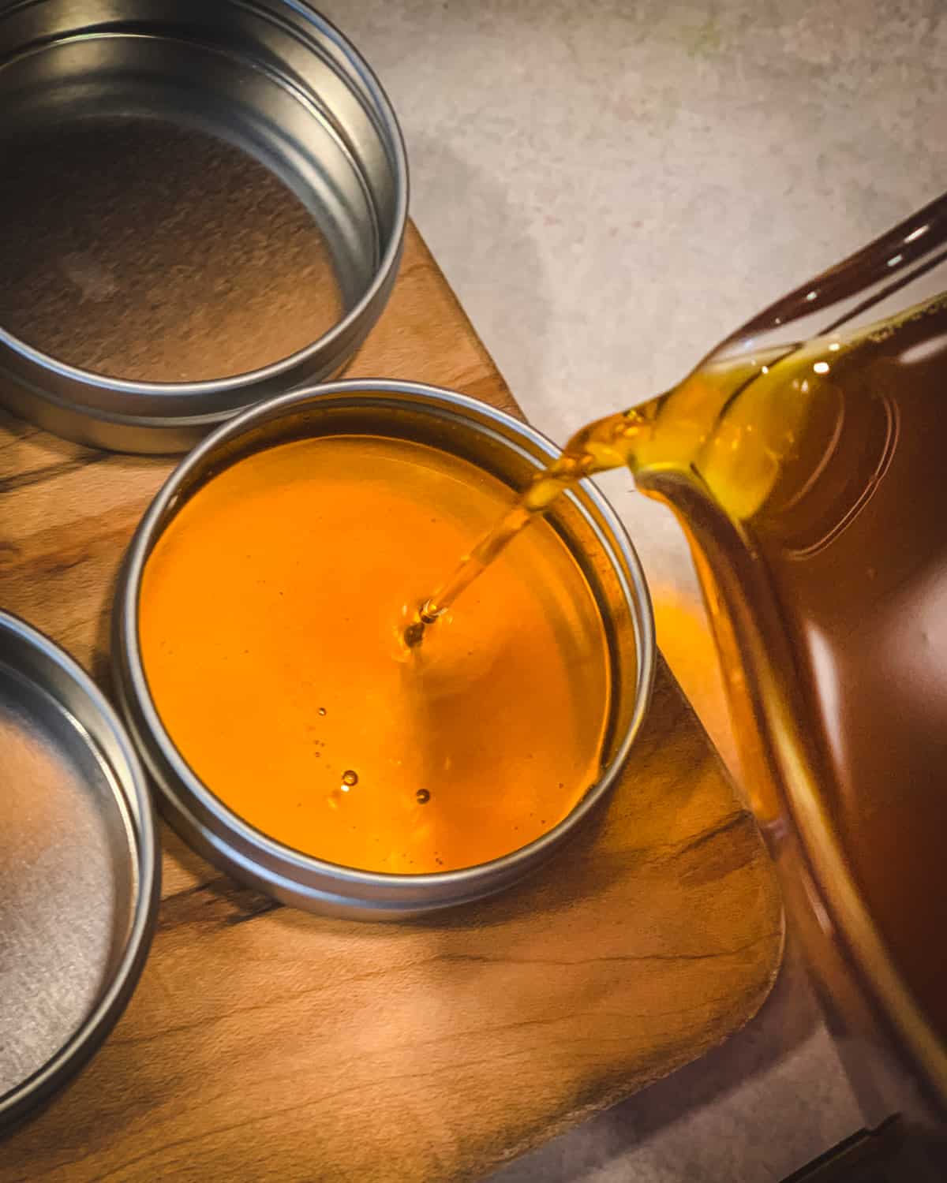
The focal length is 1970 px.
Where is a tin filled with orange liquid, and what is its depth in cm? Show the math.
Pixel: (336, 666)
Edges: (185, 463), (563, 837)
Span in pixels = sqrt((563 - 185)^2 + (837 - 463)^2) = 532 px
Actual span ≈ 6.6 cm
Depth = focal length * actual span / span in pixels = 1970 * 6.6 / 532 = 24.4 cm
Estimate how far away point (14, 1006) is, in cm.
22.0
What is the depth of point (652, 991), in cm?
23.1
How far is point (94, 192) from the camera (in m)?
0.258
